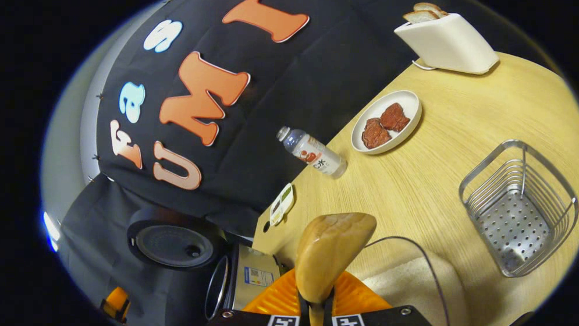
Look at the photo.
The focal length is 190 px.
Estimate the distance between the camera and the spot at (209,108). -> 659 mm.
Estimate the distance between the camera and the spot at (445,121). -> 245 mm.
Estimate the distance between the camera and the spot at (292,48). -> 518 mm.
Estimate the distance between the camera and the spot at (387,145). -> 334 mm.
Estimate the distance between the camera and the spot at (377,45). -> 468 mm.
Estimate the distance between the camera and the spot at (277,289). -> 89 mm.
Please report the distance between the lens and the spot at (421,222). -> 199 mm.
